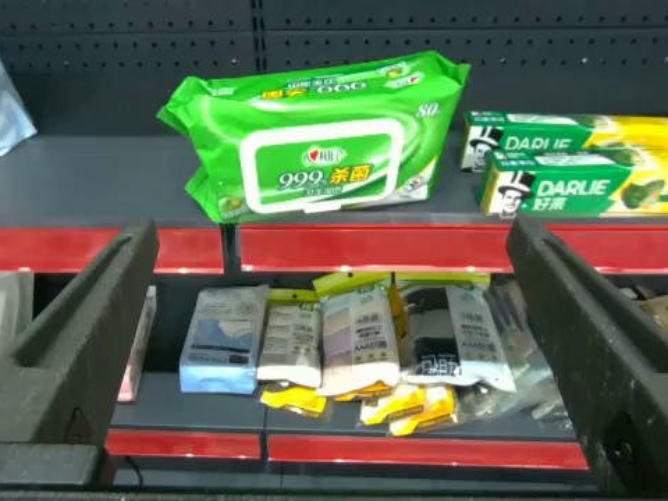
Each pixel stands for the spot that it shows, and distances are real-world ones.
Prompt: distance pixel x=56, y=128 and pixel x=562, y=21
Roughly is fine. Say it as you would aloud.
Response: Six hundred twenty-four millimetres.

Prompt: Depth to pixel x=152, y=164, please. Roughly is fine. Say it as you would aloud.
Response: Four hundred forty-one millimetres.

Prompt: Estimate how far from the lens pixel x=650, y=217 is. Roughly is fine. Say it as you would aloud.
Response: Three hundred ninety-eight millimetres.

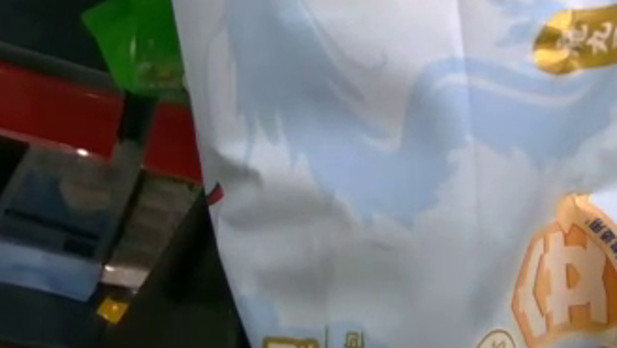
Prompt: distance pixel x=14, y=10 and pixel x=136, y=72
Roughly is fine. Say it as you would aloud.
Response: Eighty-eight millimetres.

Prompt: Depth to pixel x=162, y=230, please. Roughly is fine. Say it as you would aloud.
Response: Seven hundred eighteen millimetres.

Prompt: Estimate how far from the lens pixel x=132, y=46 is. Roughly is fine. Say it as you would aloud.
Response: Three hundred twenty millimetres.

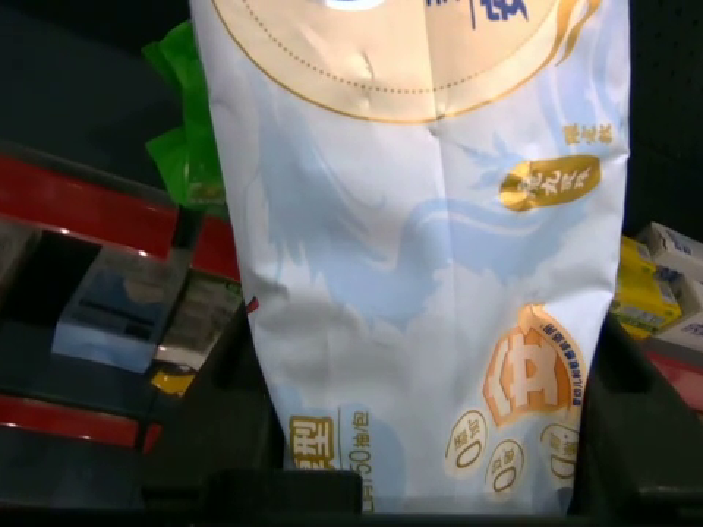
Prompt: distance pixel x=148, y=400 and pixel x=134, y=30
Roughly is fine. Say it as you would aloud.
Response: Four hundred fifty-seven millimetres.

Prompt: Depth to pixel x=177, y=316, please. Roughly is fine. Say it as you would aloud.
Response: Six hundred eighty-six millimetres.

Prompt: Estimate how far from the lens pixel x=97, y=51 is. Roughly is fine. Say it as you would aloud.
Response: Three hundred eighty-one millimetres.

